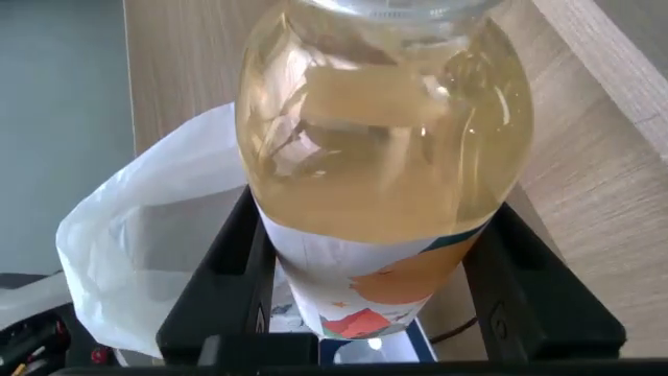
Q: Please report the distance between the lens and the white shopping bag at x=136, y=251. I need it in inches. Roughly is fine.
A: It's roughly 13 inches from the lens.
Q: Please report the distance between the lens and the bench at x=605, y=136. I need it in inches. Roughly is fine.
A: It's roughly 13 inches from the lens.
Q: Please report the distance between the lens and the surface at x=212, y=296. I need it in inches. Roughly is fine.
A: It's roughly 3 inches from the lens.
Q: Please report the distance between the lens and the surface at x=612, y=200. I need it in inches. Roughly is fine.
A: It's roughly 13 inches from the lens.
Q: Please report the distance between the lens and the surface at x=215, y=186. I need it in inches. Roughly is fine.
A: It's roughly 14 inches from the lens.
